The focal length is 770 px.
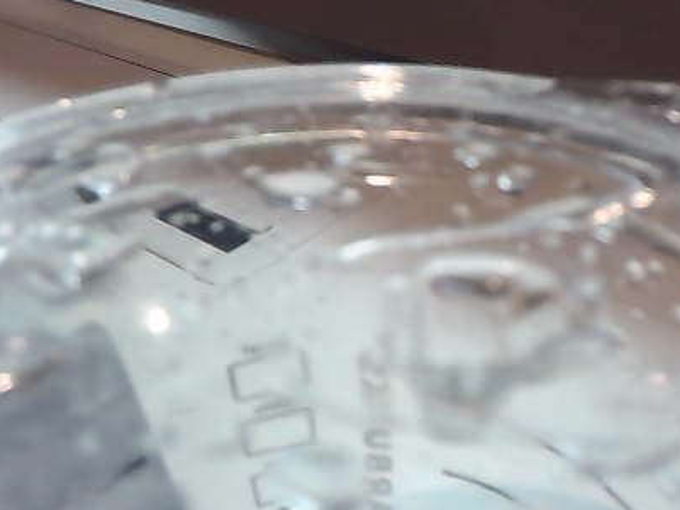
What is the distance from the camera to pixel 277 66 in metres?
0.406

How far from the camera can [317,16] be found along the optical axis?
1.220ft

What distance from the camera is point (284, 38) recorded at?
42.0 cm

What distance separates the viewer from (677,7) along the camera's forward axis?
25.0cm

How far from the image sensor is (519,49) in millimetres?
301

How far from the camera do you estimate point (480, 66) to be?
322 millimetres

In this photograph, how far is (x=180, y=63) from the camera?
0.424m

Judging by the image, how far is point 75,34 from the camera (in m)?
0.479

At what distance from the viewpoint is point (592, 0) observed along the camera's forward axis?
10.64 inches
